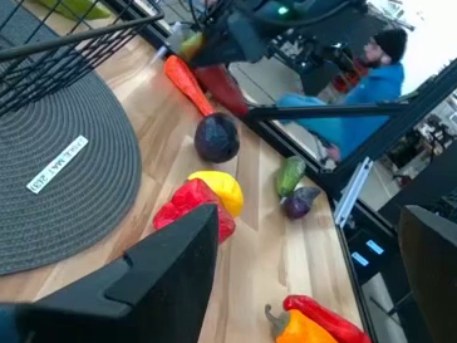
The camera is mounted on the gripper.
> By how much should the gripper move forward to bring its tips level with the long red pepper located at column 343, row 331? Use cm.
23.1 centimeters.
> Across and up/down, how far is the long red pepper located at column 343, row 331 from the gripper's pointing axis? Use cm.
Right: 5.3 centimeters and down: 25.4 centimeters.
